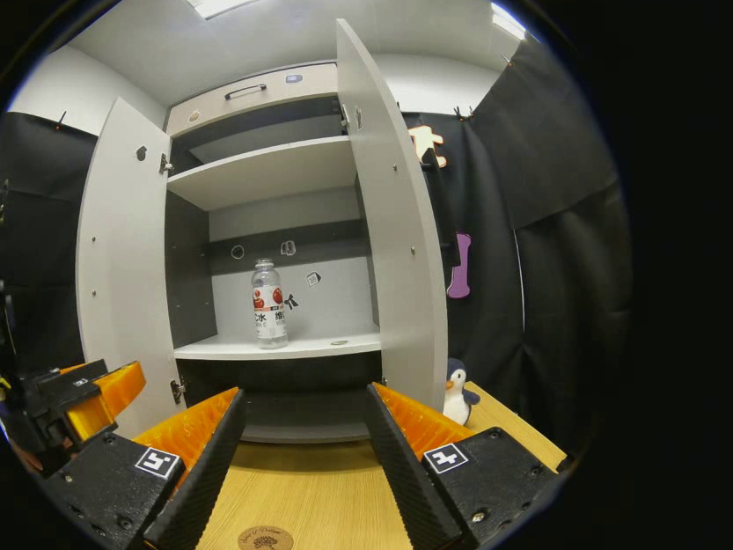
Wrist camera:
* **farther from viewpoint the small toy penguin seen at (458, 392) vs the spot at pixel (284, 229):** the spot at pixel (284, 229)
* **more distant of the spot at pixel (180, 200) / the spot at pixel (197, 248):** the spot at pixel (197, 248)
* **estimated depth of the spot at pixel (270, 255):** 772 mm
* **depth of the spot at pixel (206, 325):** 677 mm
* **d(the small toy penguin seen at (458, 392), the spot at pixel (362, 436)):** 249 mm
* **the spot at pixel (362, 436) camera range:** 421 mm
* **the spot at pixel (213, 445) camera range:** 70 mm
